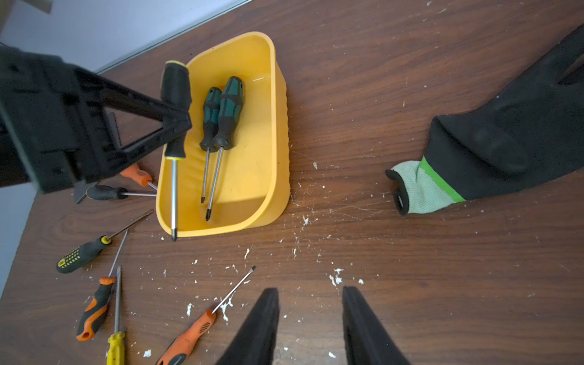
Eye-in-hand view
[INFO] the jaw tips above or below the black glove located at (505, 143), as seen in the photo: below
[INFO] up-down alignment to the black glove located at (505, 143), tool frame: up 36 mm
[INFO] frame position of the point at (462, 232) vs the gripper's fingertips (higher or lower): higher
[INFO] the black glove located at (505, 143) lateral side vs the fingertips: right
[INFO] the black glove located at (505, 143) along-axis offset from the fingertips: 120 mm
